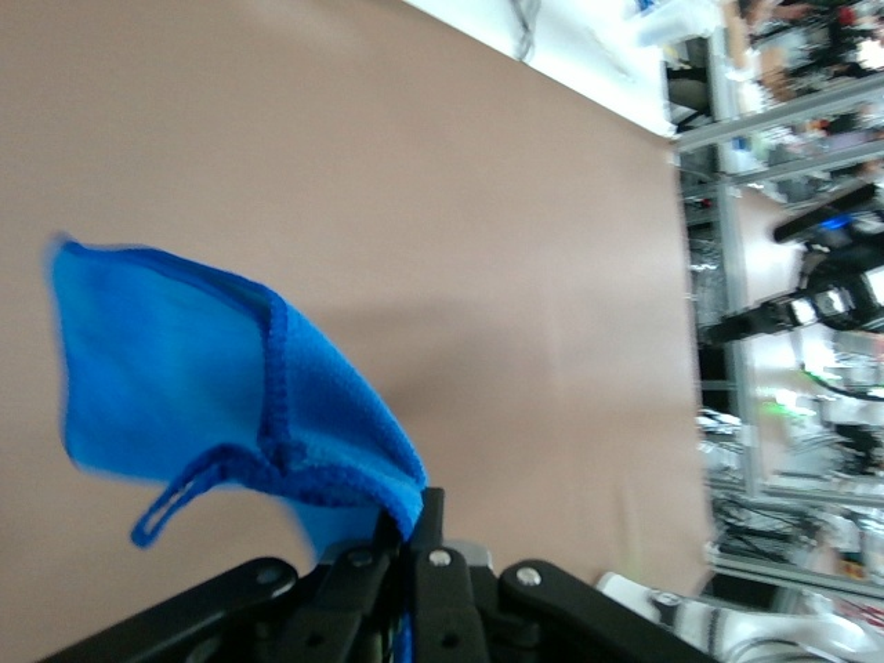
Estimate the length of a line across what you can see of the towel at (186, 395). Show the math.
Physical span ~ 12.8 cm
Opposite edges: (67, 392), (383, 402)
Span in the image = sqrt((383 - 67)**2 + (402 - 392)**2) = 316 px
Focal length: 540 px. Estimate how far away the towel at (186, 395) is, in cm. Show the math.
Distance from the camera = focal length * physical span / span in the image = 540 * 12.8 / 316 = 21.9 cm
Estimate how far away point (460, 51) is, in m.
0.780
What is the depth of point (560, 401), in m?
0.922
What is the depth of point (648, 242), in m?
1.301
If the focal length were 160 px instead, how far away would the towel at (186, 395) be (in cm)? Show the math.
Distance from the camera = focal length * physical span / span in the image = 160 * 12.8 / 316 = 6.5 cm
